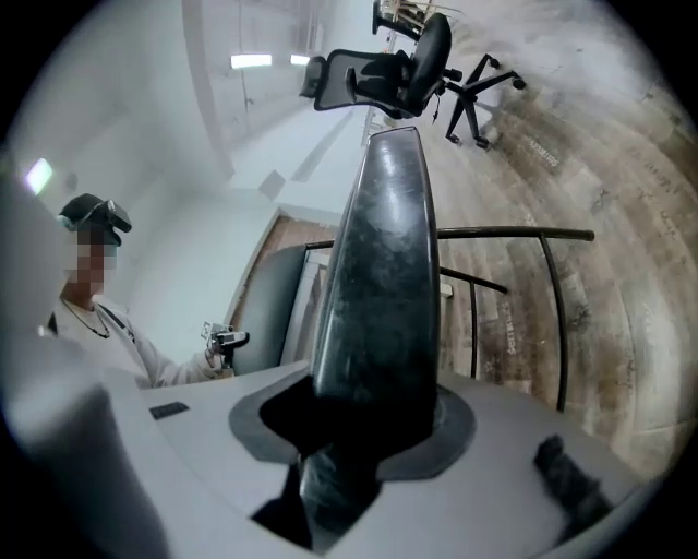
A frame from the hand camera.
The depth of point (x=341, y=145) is 282.9 cm.
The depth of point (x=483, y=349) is 49.3 cm.
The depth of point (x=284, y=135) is 257.2 cm.
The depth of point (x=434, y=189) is 114.3 cm.
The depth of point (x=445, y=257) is 89.6 cm.
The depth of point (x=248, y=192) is 152.4 cm.
